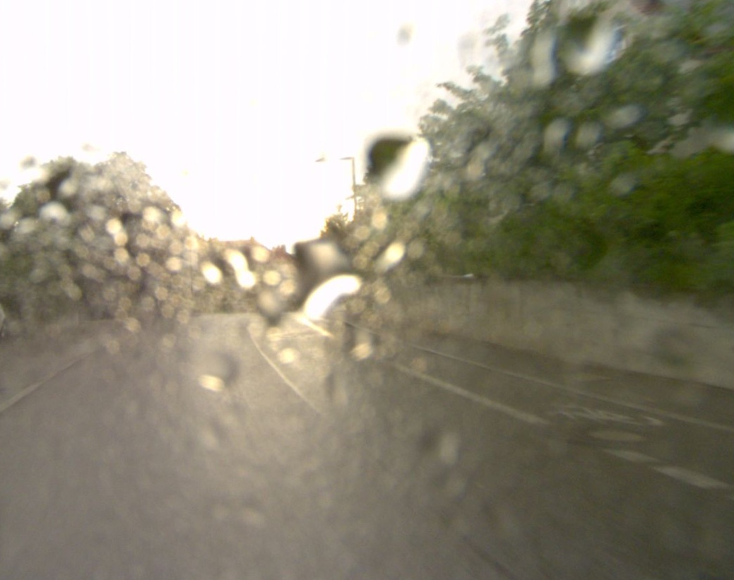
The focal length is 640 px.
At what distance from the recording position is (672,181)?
38.2ft

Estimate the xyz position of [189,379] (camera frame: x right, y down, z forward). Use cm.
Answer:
(-307, 154, 1074)

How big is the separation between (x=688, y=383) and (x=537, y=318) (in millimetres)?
3768

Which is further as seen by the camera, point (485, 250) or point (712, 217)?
point (485, 250)

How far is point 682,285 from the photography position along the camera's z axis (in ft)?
35.1

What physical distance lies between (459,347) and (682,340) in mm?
6186

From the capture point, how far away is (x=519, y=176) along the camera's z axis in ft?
44.2

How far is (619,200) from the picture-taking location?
11.7m

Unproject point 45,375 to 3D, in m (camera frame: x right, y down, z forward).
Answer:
(-5.73, 1.56, 10.45)

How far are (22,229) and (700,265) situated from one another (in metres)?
18.7

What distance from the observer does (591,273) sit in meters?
12.0

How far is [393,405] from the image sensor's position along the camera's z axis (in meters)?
9.21

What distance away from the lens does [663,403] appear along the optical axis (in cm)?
1046

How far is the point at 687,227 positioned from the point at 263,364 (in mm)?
7217

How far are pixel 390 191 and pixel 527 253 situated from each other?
14.6 m

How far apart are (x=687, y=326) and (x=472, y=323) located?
697 cm

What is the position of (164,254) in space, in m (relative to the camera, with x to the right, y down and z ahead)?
(-11.63, -2.06, 35.45)

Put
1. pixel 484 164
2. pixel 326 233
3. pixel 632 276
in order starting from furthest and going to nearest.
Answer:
pixel 326 233
pixel 484 164
pixel 632 276

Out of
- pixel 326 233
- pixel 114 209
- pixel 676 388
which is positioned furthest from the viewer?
pixel 326 233

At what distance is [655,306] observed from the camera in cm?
1086

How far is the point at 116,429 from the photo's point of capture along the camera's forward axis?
7063mm

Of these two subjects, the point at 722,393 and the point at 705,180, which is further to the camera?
the point at 705,180
